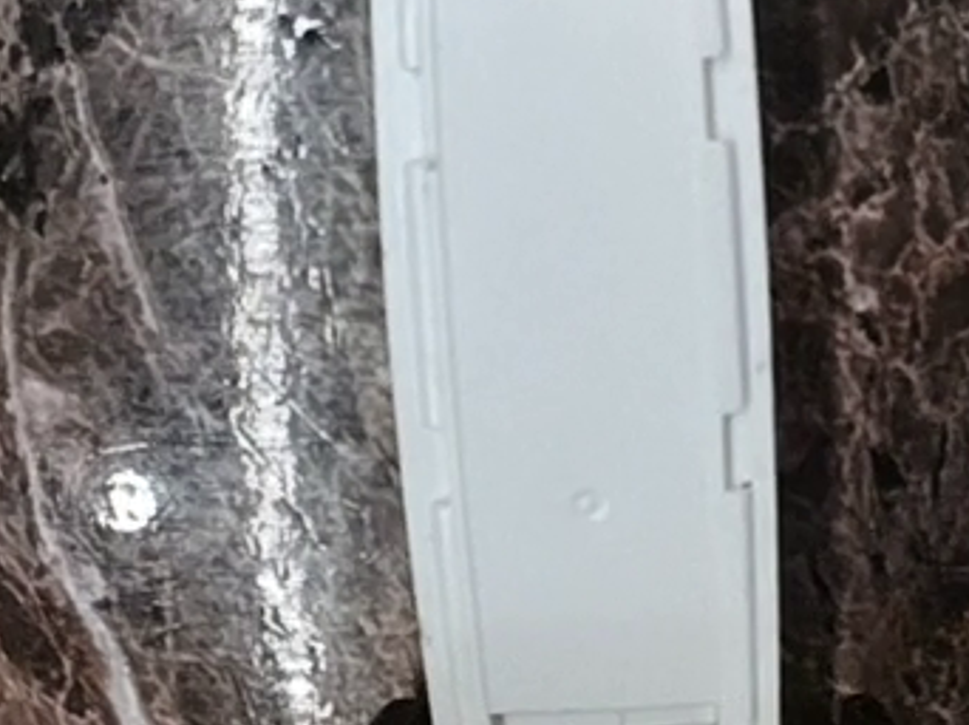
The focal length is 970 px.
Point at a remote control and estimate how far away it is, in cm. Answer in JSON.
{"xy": [576, 222], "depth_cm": 7.0}
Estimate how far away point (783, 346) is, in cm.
9.4
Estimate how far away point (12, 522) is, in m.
0.094
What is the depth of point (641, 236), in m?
0.070
